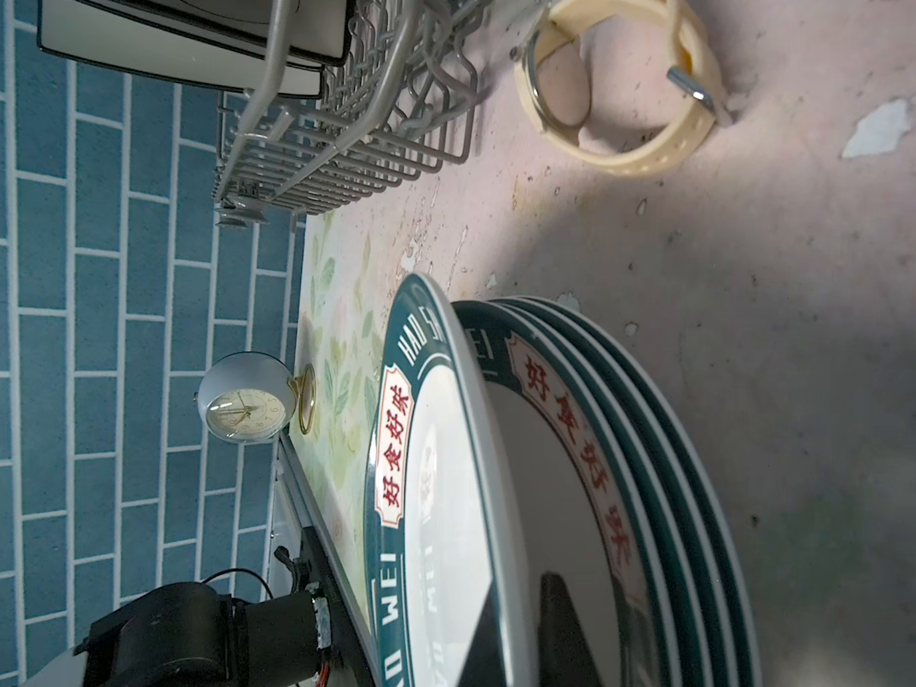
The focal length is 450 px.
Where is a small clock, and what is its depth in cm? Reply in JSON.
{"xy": [248, 396], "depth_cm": 45.4}
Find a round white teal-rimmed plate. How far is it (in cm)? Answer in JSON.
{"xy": [713, 670], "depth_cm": 8.4}
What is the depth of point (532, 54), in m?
0.139
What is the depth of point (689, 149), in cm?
12.2
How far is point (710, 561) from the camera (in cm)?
8.7
